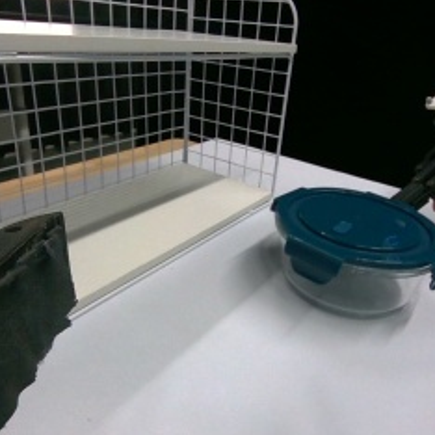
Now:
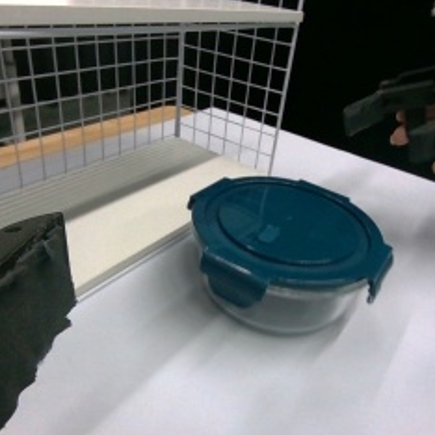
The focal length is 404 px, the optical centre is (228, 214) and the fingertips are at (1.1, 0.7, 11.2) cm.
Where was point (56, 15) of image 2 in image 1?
[79, 44]
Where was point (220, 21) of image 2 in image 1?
[223, 51]
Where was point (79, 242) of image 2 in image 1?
[93, 254]
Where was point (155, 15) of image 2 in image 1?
[164, 46]
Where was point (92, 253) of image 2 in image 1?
[109, 261]
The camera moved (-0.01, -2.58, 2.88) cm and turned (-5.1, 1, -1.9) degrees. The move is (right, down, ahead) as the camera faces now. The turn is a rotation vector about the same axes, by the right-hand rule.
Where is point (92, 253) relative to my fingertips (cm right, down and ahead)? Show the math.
Match in image 1: (109, 261)
Lens distortion: small
Without the rotation = (109, 261) rotated by (5.1, -1, 1.9) degrees = (101, 221)
Parallax in y = 221 - 253 = -32 px
Pixels from centre = 221 - 214 = 7 px
Depth = (focal length × move down - pixels from centre × move ahead) / parallax = (404 × (-2.58) - 7 × 2.88) / (-32) = (-1042.32 - 20.16) / (-32) = -1062.48 / (-32) = 33.2 cm
Right of the camera = (x - centre x) × depth / focal length = (92 - 228) × 33.2 / 404 = -11.2 cm
Down from the camera = (y - centre y) × depth / focal length = (253 - 214) × 33.2 / 404 = 3.2 cm
From the fingertips = (right, down, depth) - fingertips = (-11.2, 3.2, 33.2) - (1.1, 0.7, 11.2) = (-12.3, 2.5, 22.0) cm
If I closed now, would that point be between the fingertips? no
